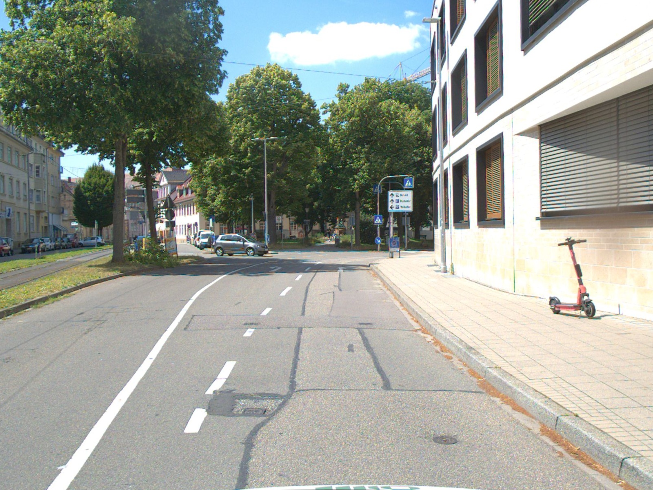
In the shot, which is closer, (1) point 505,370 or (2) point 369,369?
(1) point 505,370

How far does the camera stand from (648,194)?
9.90 metres

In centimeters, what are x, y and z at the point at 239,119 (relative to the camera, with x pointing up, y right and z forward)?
(1116, -810, 6131)

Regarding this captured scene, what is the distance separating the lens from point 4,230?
70.5m

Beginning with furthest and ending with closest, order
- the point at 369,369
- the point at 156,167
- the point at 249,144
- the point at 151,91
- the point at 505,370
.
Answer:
1. the point at 249,144
2. the point at 156,167
3. the point at 151,91
4. the point at 369,369
5. the point at 505,370

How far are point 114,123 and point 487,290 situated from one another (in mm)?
17369

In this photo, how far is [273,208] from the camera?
2477 inches

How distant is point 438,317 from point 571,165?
369 centimetres

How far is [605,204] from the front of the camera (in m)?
11.0

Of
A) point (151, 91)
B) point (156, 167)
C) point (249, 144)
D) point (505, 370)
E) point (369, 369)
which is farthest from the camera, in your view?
point (249, 144)

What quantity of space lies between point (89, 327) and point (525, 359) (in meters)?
7.66

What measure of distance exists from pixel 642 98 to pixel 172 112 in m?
23.3

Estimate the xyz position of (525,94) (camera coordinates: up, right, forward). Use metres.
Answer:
(3.00, 4.16, 13.68)

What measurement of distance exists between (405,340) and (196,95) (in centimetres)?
2182

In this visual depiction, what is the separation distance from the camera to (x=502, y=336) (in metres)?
9.01

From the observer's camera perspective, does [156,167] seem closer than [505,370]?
No

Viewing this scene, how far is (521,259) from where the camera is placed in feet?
47.4

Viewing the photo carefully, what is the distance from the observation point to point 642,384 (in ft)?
19.8

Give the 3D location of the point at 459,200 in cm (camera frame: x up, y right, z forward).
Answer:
(147, 459, 2273)

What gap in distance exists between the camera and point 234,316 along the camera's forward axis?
12.6 meters

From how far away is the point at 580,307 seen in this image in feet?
33.8

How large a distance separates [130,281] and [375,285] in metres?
8.26
